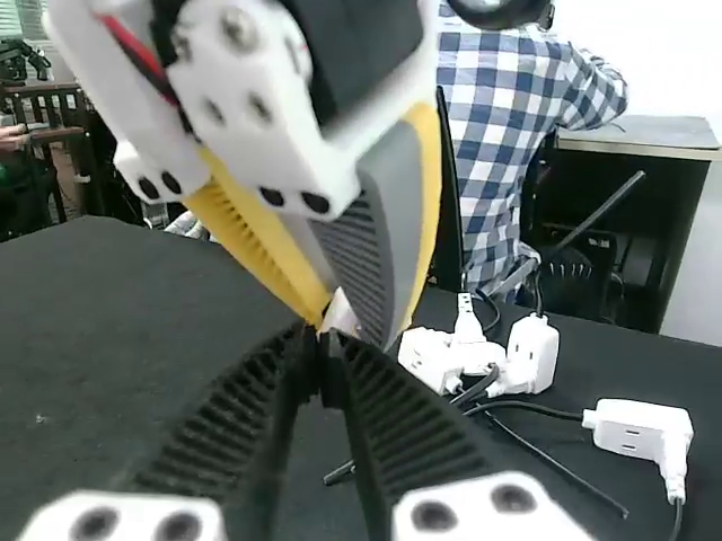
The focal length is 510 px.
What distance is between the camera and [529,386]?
349 mm

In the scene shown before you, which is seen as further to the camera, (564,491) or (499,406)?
(499,406)

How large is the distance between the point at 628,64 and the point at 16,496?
4.558 ft

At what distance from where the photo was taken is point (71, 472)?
0.302 meters

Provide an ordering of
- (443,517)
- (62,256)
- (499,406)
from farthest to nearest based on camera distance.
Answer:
(62,256)
(499,406)
(443,517)

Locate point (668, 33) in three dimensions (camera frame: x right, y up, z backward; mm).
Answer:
(713, 527, -1163)

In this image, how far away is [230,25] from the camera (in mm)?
81

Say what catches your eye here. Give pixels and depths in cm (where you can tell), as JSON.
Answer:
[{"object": "white angled block", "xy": [636, 427], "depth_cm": 29.3}, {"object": "thin black cord", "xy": [340, 473]}]

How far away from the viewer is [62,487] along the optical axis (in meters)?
0.293

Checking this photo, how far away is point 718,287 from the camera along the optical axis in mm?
1087

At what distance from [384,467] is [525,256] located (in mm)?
787

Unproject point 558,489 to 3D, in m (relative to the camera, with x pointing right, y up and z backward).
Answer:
(0.113, -0.125, -0.284)

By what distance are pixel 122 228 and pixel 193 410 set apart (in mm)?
643

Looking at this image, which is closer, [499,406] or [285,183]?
[285,183]

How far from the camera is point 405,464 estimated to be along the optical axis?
8.7 cm

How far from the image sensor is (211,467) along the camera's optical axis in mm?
84

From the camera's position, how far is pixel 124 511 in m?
0.072
